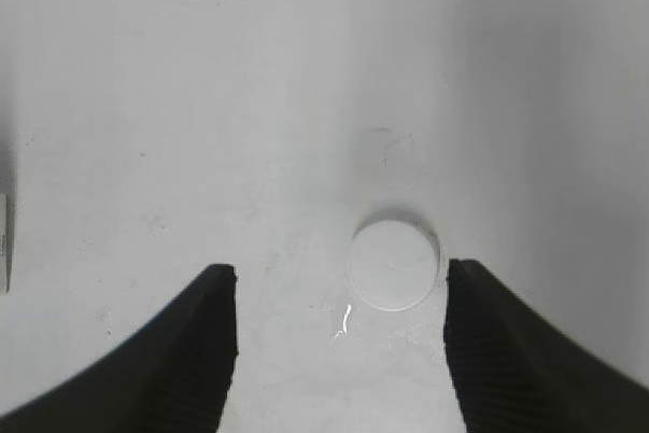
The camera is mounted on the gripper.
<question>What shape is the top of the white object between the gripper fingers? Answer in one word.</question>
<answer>Round</answer>
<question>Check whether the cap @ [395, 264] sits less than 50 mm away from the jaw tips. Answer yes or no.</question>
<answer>no</answer>
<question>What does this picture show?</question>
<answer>Two black gripper fingers reach over a pale, scuffed surface with a round white object on it, and part of another object shows at the left edge.</answer>
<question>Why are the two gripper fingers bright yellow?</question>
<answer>They're black, not yellow.</answer>
